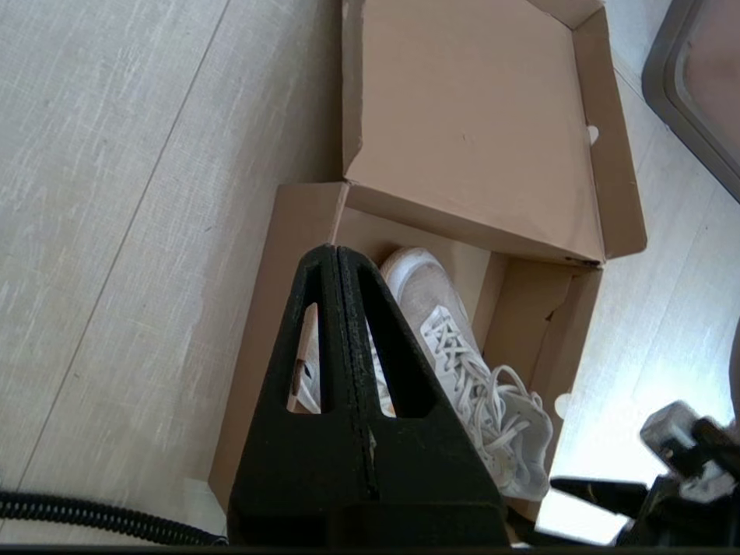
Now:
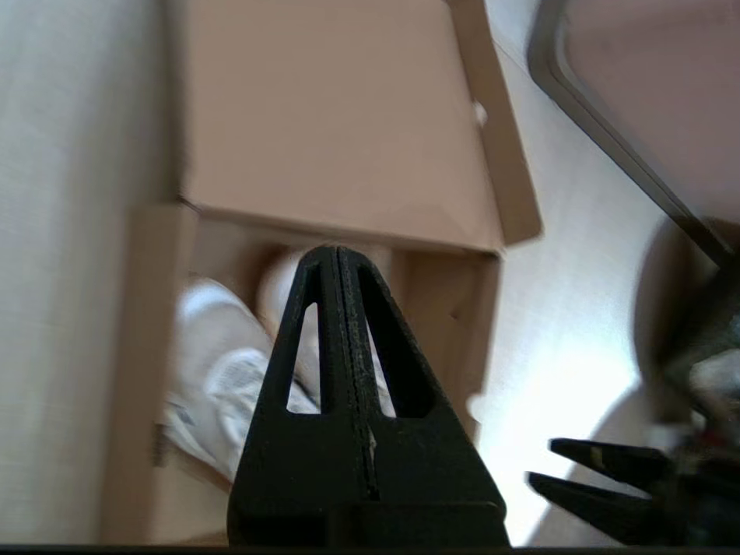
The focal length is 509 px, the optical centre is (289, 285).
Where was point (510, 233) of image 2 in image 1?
[613, 248]
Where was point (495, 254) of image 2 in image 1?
[596, 266]
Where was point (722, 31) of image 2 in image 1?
out of view
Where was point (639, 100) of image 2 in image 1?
out of view
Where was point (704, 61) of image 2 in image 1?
out of view
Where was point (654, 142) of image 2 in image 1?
out of view
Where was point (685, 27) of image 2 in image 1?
out of view
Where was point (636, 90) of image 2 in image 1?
out of view
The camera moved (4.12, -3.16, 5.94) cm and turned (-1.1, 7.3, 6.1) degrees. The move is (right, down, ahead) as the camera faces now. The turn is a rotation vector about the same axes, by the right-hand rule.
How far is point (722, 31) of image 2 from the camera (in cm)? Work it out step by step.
Same point in image 1: out of view, so can't triangulate
Estimated depth ≈ 57.4 cm
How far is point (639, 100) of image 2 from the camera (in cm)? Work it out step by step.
Same point in image 1: out of view, so can't triangulate
Estimated depth ≈ 68.3 cm
